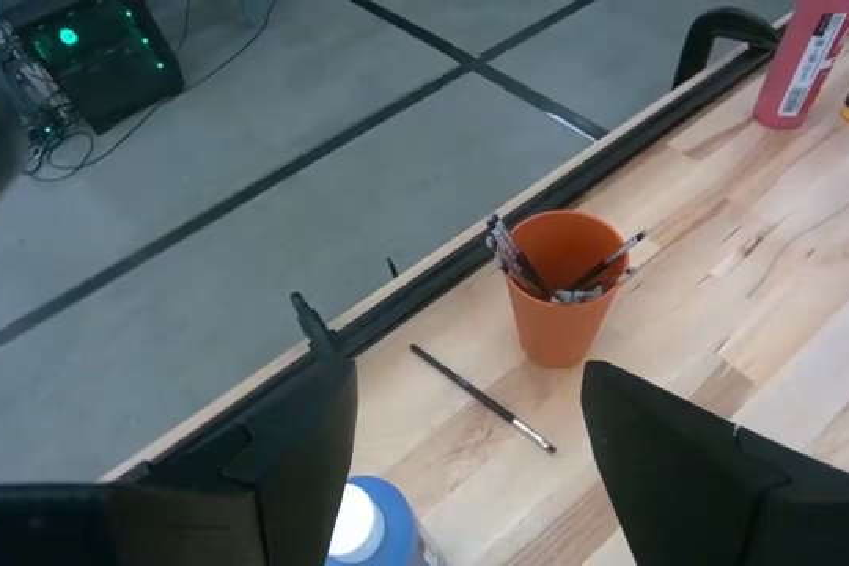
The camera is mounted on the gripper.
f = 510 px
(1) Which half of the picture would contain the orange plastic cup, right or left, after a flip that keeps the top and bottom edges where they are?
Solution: left
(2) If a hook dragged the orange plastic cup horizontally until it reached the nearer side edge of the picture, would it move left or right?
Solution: right
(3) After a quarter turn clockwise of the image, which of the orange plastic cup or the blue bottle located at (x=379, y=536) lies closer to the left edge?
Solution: the blue bottle
